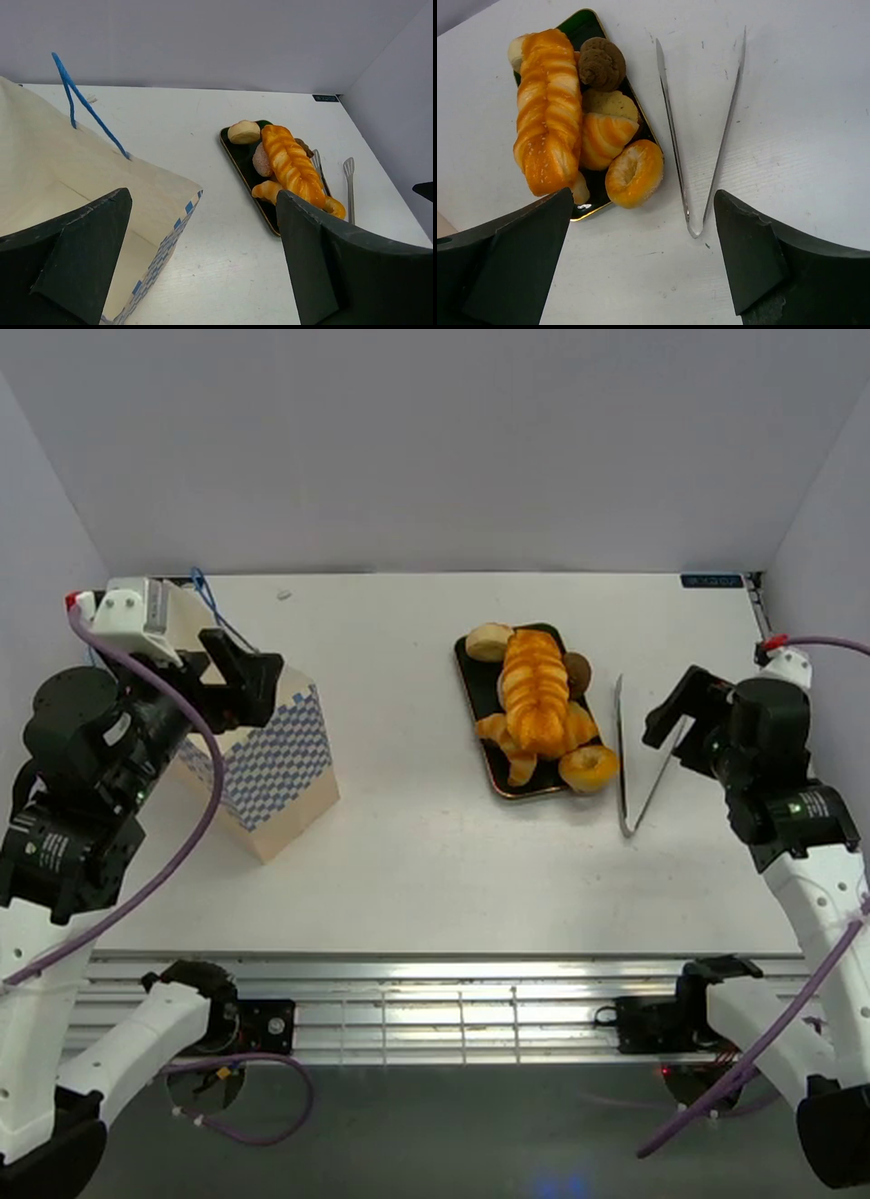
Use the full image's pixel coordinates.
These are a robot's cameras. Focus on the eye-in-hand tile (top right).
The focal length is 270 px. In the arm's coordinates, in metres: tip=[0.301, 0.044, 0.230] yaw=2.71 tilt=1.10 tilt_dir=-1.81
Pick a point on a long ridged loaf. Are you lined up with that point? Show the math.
Long ridged loaf: pixel (545, 115)
Spot straight below the gripper: (706, 206)
Gap right in the image ≈ -0.168 m
Gap up in the image ≈ 0.103 m
Image right, in the arm's axes = (cos(yaw), sin(yaw)) = (cos(2.71), sin(2.71)) = (-0.908, 0.418)
Image up, in the arm's axes = (-sin(yaw), cos(yaw)) = (-0.418, -0.908)
Move = gap right × image right + gap up × image up = -0.168 × (-0.908, 0.418) + 0.103 × (-0.418, -0.908) = (0.109, -0.164) m
New position = tip + move = (0.301, 0.044) + (0.109, -0.164) = (0.410, -0.120) m
Length of the move = √(0.109² + (-0.164)²) = 0.197 m
Lined up (within 0.02 m)? 0.197 ≥ 0.02, so no
